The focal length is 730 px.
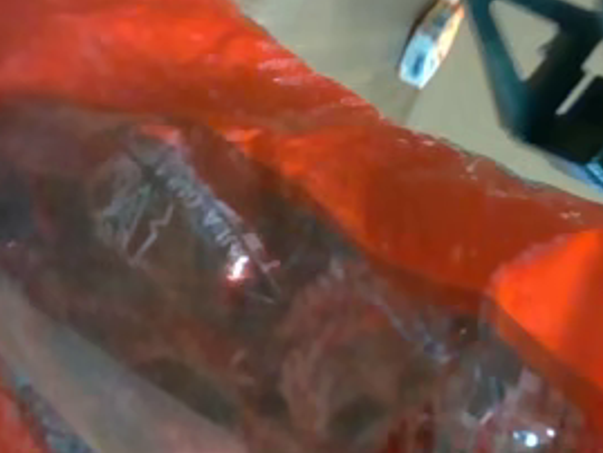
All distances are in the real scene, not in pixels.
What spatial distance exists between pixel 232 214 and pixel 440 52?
0.61 m

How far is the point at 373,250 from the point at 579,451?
3.0 cm

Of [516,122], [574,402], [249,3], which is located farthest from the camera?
[516,122]

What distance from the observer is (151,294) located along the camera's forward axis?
0.09 m

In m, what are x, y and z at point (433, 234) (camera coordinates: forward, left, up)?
(0.080, -0.015, -0.001)

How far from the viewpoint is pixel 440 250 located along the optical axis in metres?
0.08

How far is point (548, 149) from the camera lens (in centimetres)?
32.7

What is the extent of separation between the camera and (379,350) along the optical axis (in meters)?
0.07

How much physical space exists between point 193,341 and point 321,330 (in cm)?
1.6

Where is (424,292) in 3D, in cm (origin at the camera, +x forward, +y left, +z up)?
(7.6, -1.3, -0.7)

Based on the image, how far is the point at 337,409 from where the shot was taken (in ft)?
0.25

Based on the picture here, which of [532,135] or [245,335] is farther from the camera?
[532,135]

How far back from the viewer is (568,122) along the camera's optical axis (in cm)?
32.5

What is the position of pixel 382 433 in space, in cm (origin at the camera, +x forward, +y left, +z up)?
(7.2, -0.8, -2.1)

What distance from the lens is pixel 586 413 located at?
68mm

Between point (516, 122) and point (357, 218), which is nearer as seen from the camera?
point (357, 218)

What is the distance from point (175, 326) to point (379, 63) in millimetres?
509

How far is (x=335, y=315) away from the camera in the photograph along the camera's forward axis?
79 mm

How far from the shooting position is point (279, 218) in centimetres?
8.6

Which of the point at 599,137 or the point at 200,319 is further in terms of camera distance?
the point at 599,137

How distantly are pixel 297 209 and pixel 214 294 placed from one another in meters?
0.01

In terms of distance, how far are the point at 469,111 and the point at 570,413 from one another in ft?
2.55

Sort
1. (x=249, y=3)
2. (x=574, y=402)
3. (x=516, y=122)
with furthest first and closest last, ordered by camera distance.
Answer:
(x=516, y=122) → (x=249, y=3) → (x=574, y=402)
